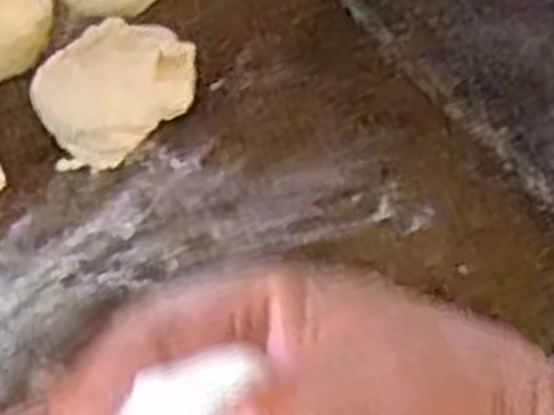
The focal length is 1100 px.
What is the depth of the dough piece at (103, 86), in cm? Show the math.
Edge pixels: (29, 92), (196, 92)
Real size ≈ 9.1 cm
Size in pixels = 196 - 29 = 167 px
Distance = focal length × real size / size in pixels = 1100 × 9.1 / 167 = 59.9 cm
